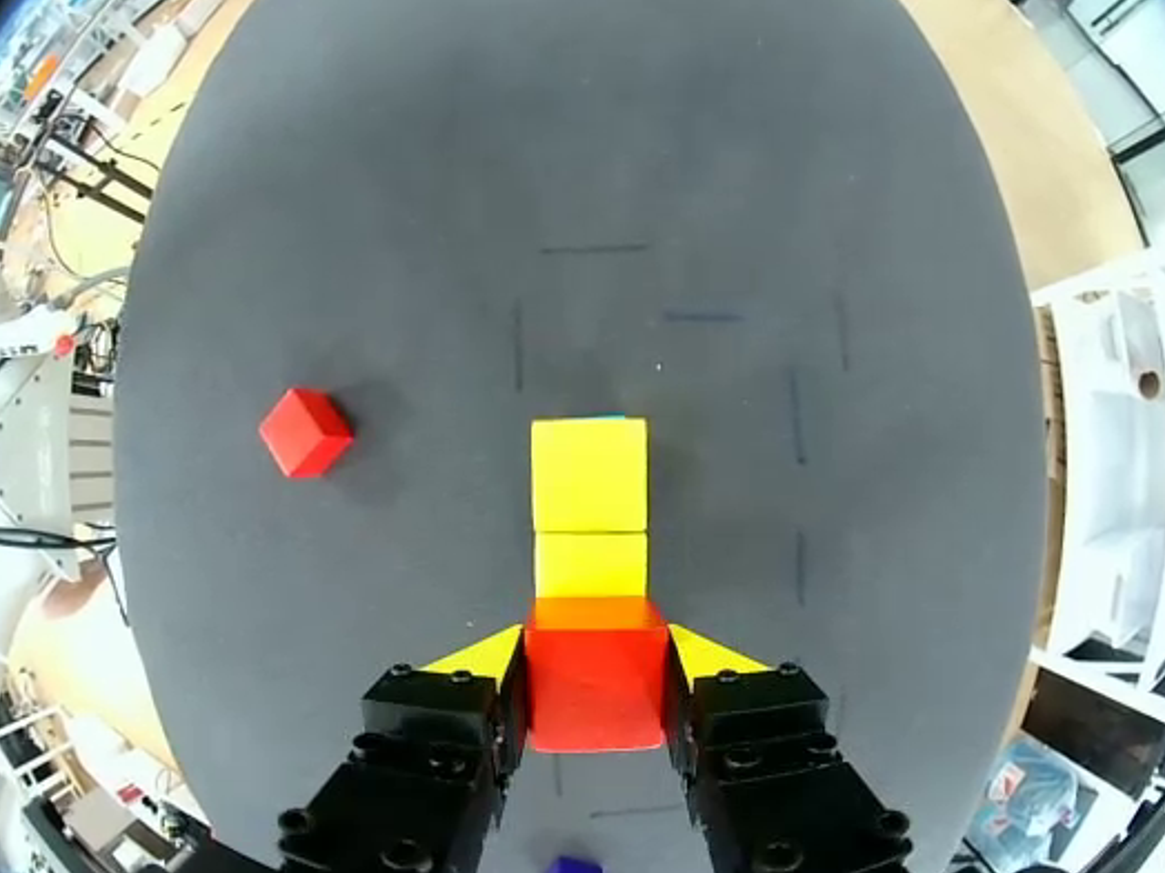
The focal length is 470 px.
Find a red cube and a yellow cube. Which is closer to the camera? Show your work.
Red cube: pixel (303, 432), depth ≈ 17.6 cm
Yellow cube: pixel (590, 460), depth ≈ 12.2 cm
Compare the depths: 12.2 < 17.6
Closer: yellow cube
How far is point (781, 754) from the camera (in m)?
0.065
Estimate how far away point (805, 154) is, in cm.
21.3
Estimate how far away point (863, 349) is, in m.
0.216
